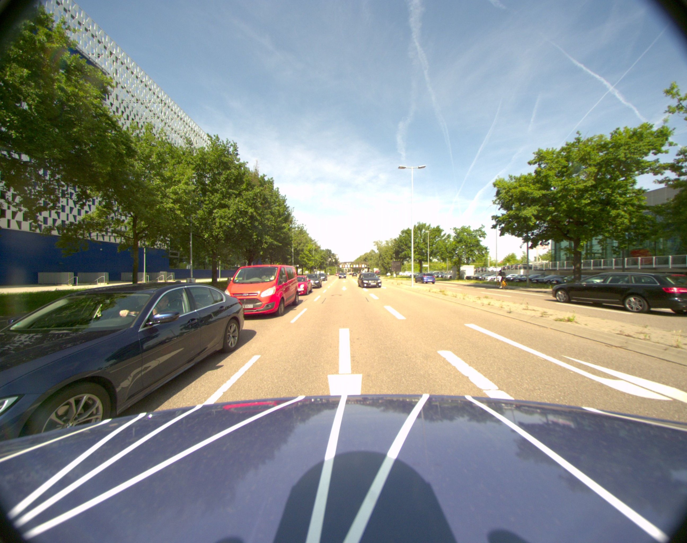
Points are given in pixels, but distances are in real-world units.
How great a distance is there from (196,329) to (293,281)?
24.0 ft

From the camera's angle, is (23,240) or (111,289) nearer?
(111,289)

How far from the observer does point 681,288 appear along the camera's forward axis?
7.81 metres

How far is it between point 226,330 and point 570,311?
12040 mm

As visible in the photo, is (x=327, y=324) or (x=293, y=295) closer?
(x=327, y=324)

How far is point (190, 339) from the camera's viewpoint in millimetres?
3513

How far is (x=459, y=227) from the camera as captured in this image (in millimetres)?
38784

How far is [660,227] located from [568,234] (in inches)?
310

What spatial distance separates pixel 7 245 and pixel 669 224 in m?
45.5

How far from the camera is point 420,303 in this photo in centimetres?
1183

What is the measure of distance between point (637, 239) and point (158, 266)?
5139 centimetres

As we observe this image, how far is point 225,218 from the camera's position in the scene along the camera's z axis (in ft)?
73.8

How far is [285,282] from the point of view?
890 cm

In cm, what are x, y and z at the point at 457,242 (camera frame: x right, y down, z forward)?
(1744, -493, 3723)

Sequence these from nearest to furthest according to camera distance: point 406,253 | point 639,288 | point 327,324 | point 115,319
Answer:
point 115,319 < point 327,324 < point 639,288 < point 406,253

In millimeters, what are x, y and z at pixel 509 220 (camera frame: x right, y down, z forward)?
(14571, -4710, 21375)

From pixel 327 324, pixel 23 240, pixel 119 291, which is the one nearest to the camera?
pixel 327 324

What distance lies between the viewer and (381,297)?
15290 millimetres

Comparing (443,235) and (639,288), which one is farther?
(443,235)

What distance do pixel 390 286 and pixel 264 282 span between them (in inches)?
711

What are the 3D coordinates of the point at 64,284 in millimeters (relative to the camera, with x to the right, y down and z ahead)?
(-28039, 1020, 24138)

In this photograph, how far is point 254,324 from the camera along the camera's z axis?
26.4 feet

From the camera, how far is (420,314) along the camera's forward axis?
9.03 metres
